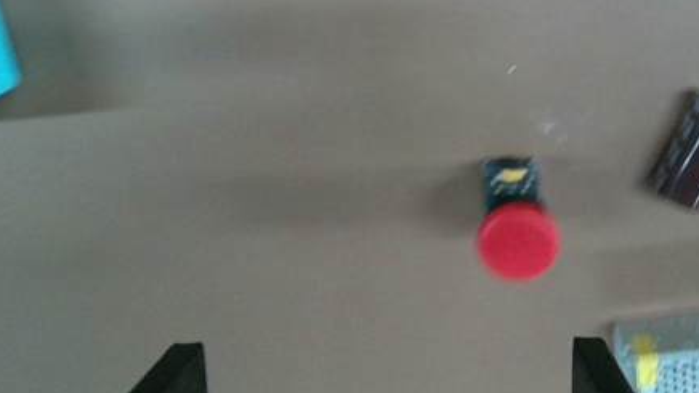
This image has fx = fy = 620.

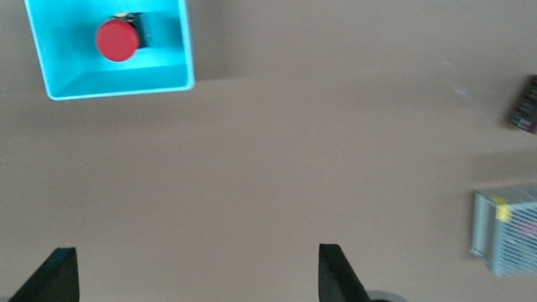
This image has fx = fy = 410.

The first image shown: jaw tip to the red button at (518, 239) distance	13.7 cm
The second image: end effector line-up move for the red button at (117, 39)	left 9.0 cm, up 10.0 cm
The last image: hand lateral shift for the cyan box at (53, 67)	left 16.2 cm
